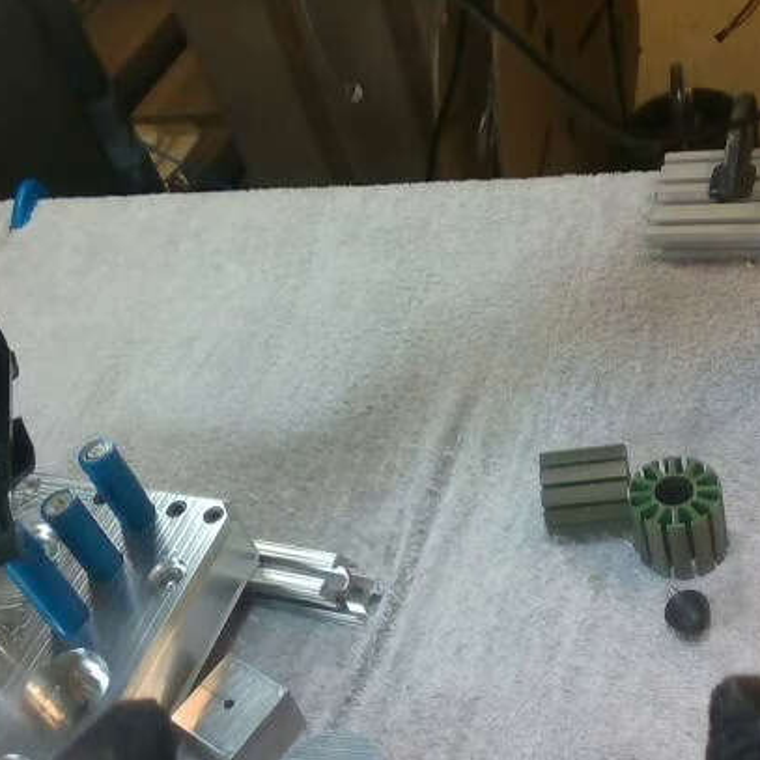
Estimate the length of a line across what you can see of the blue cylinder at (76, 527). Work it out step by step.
Physical span ≈ 4.9 cm
Endpoints: (50, 495), (113, 573)
Span in pixels = √((113 - 50)² + (573 - 495)²) = 100 px
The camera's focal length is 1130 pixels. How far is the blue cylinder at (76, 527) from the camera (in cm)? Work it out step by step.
Distance from the camera = focal length × physical span / span in pixels = 1130 × 4.9 / 100 = 55.4 cm
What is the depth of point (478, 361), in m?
0.651
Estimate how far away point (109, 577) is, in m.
0.535
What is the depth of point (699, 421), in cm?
57.6
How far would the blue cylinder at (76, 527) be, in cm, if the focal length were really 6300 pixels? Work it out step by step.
Distance from the camera = focal length × physical span / span in pixels = 6300 × 4.9 / 100 = 308.7 cm
